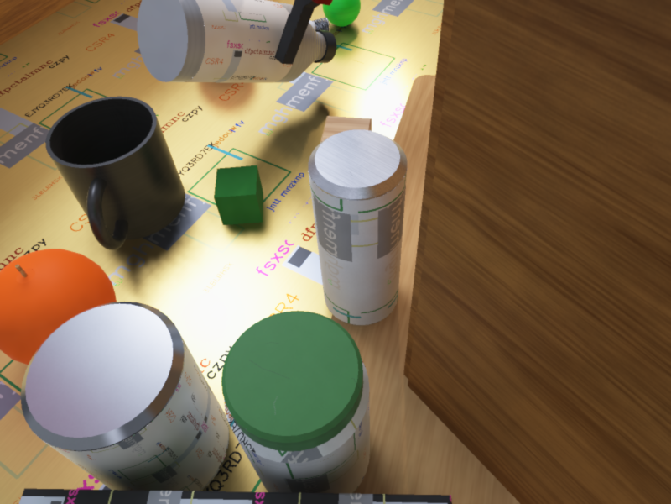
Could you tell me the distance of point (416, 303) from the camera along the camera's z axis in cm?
28.1

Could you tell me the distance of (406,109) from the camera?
52.0 centimetres

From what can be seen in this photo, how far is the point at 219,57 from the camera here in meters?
0.408

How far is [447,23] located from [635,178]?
70mm

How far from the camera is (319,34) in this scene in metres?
0.510

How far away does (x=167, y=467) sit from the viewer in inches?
10.55

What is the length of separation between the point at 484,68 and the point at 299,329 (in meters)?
0.141

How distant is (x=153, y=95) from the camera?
55.7 centimetres

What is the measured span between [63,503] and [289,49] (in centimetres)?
34.8

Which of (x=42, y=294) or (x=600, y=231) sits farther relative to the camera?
(x=42, y=294)

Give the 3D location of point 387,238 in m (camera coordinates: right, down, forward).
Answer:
(0.029, -0.007, 0.306)

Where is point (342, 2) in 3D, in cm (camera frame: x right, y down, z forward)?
(0.8, -26.9, 58.6)

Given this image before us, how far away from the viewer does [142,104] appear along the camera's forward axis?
41.7cm

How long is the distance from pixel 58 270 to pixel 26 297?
0.077ft

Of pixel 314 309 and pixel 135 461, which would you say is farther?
pixel 314 309

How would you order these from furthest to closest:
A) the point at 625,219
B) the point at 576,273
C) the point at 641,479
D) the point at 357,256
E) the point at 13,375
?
1. the point at 13,375
2. the point at 357,256
3. the point at 641,479
4. the point at 576,273
5. the point at 625,219

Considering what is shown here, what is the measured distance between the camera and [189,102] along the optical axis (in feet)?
1.791
